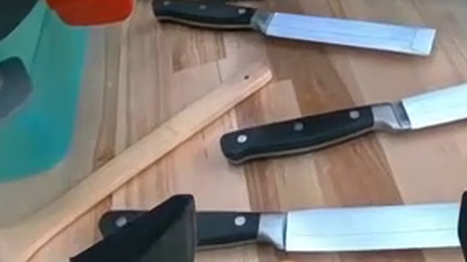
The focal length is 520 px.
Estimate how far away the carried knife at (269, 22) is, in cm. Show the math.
Real size ~ 23.1 cm
Endpoints: (154, 9), (432, 42)
Size in the image = sqrt((432 - 154)**2 + (42 - 9)**2) = 280 px
Distance from the camera = focal length * real size / size in the image = 520 * 23.1 / 280 = 42.9 cm
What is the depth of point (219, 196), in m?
0.325
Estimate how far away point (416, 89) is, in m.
0.356
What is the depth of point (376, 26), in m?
0.392
